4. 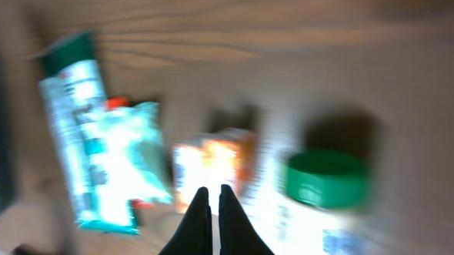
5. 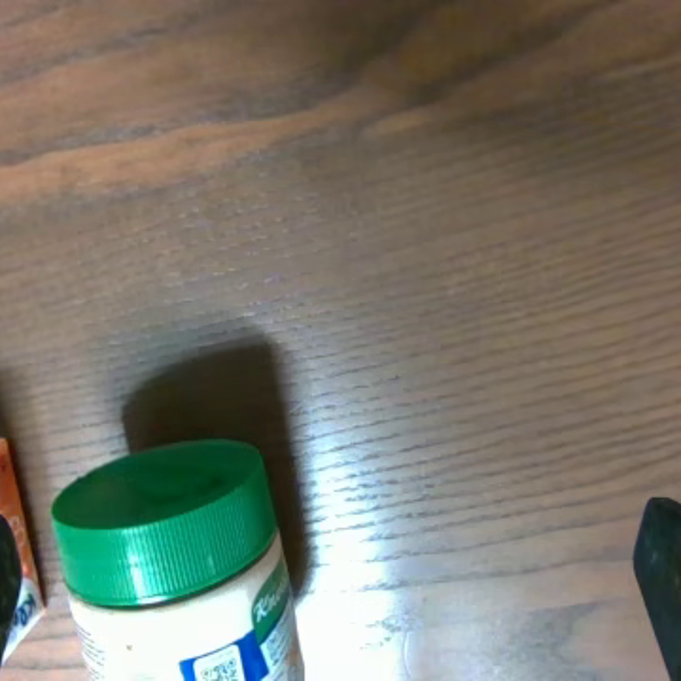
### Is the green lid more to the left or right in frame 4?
right

